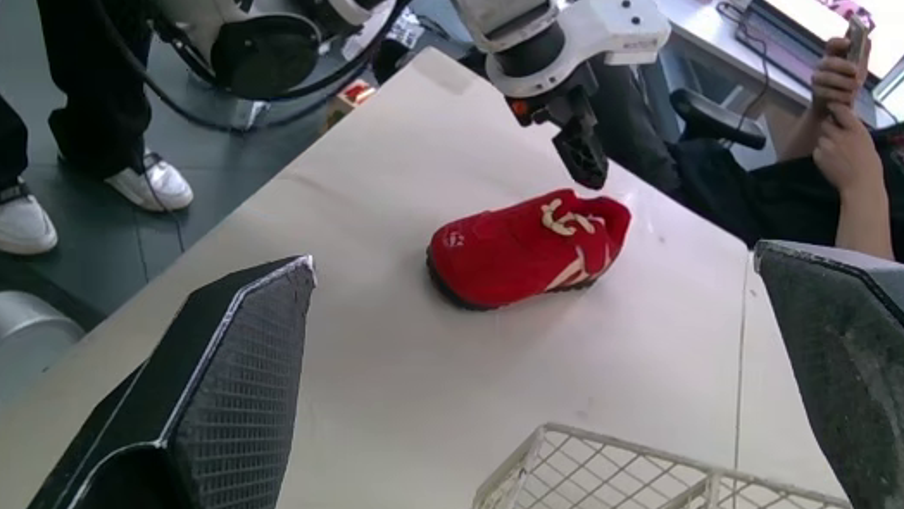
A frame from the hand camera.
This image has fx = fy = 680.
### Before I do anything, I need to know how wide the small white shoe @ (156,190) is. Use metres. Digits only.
0.119

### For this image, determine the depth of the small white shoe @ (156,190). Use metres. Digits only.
1.293

